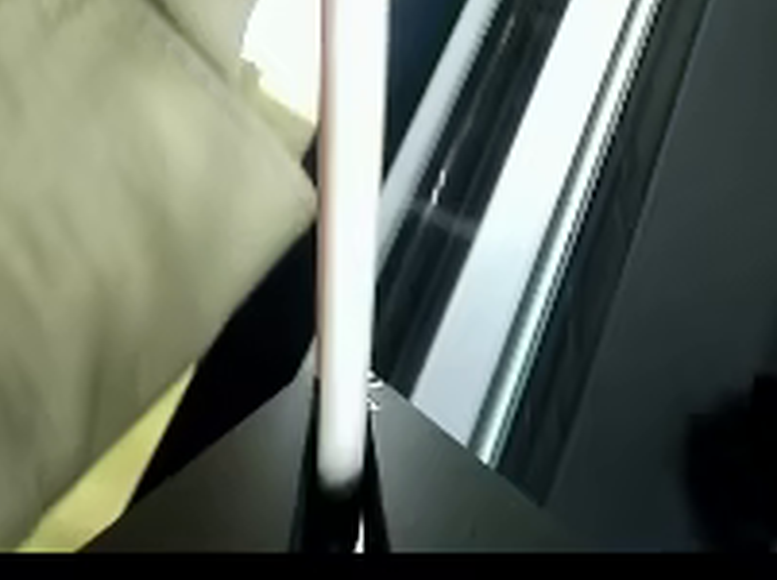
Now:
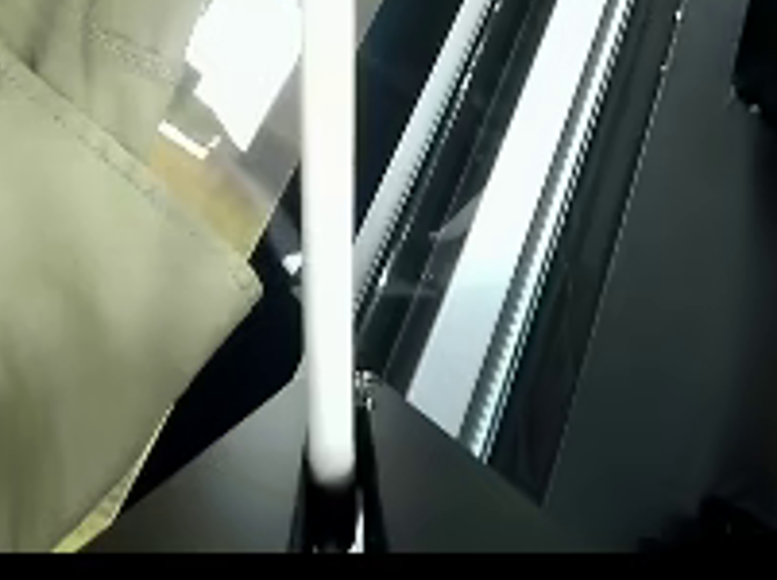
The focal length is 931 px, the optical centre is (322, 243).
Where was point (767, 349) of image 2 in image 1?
out of view
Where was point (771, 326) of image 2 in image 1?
out of view
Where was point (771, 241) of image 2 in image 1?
out of view
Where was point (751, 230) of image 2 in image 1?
out of view
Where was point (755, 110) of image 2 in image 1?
out of view
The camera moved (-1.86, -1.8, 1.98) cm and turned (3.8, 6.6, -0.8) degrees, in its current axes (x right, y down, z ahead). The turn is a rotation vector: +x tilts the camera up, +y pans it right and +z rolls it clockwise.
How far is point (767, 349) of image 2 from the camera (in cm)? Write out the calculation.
Same point in image 1: out of view, so can't triangulate
Depth ≈ 38.4 cm
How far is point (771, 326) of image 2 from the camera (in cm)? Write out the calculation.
Same point in image 1: out of view, so can't triangulate
Depth ≈ 39.0 cm
